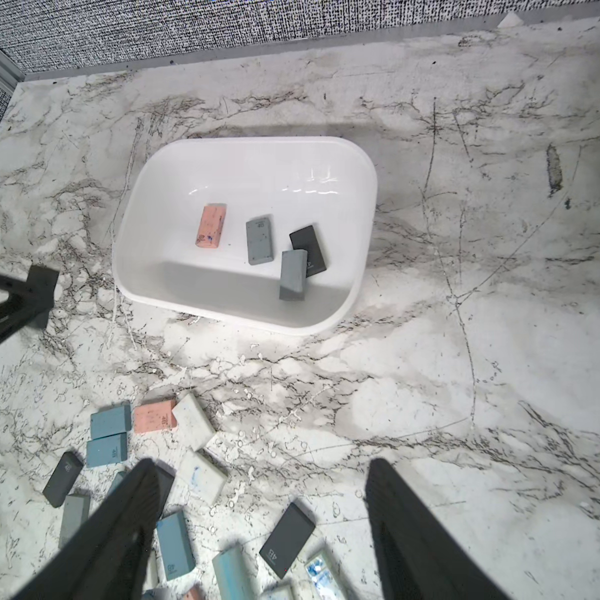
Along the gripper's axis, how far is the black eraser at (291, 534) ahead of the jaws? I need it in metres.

0.10 metres

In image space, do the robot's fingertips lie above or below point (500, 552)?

Above

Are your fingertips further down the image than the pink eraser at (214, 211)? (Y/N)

Y

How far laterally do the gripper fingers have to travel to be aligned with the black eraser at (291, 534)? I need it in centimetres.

Right 2 centimetres

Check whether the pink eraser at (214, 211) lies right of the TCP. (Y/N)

N

